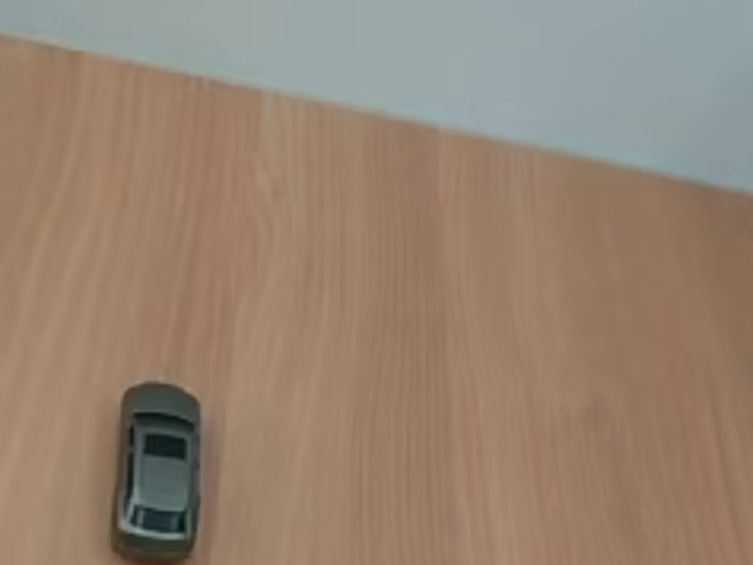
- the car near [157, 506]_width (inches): 1.0
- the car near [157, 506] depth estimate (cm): 37.5
